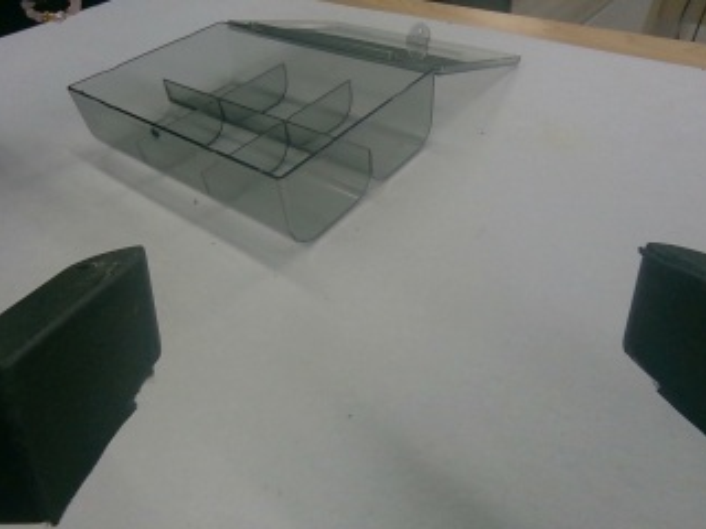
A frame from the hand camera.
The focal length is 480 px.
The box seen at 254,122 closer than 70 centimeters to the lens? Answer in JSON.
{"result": true}
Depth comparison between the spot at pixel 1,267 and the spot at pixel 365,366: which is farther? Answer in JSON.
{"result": "spot at pixel 1,267"}
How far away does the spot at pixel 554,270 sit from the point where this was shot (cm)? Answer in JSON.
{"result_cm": 20.9}
